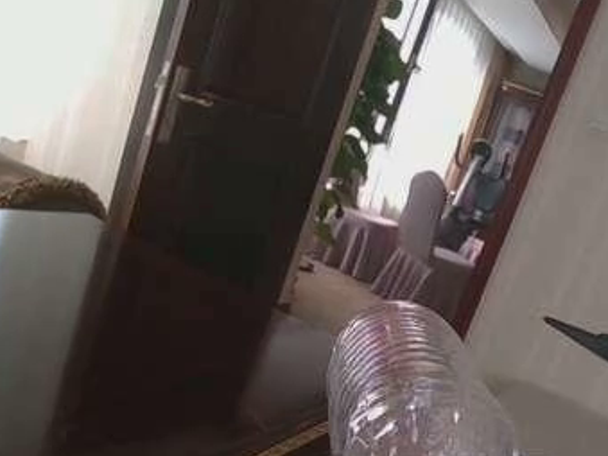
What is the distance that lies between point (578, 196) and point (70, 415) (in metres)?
2.247

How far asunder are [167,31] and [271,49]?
1.233ft

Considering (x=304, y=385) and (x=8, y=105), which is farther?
(x=8, y=105)

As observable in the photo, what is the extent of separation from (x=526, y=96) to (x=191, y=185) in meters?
3.315

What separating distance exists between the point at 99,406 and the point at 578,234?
2210 mm

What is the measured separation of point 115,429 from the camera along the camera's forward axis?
438 millimetres

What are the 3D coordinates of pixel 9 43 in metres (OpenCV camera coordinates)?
(-0.998, -0.620, 2.627)

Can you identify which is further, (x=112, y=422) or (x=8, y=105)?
(x=8, y=105)

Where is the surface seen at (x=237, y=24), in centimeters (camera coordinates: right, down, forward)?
(-19.8, -62.3, 229.9)

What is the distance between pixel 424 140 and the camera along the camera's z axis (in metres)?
4.759

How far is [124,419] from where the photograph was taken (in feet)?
1.494

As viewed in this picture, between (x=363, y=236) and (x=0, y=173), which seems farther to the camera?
(x=363, y=236)

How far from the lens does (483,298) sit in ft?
8.375

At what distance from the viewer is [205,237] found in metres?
2.521

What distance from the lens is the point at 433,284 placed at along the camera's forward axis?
4241 mm

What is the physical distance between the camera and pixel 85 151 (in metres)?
2.383

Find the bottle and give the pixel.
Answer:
(418, 431)

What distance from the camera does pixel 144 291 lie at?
69.2 centimetres
